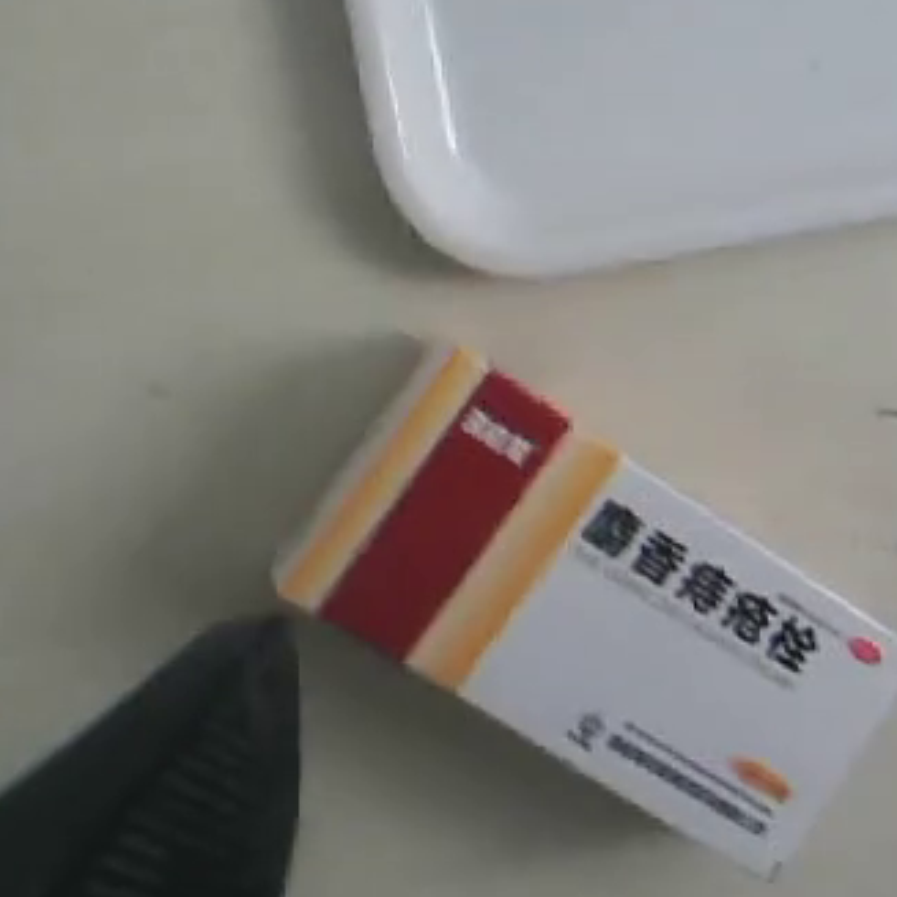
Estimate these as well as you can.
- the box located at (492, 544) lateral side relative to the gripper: left
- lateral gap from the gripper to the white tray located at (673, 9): right: 0.9 centimetres
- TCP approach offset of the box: 13.1 centimetres
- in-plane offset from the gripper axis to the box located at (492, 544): left: 2.7 centimetres / down: 5.3 centimetres
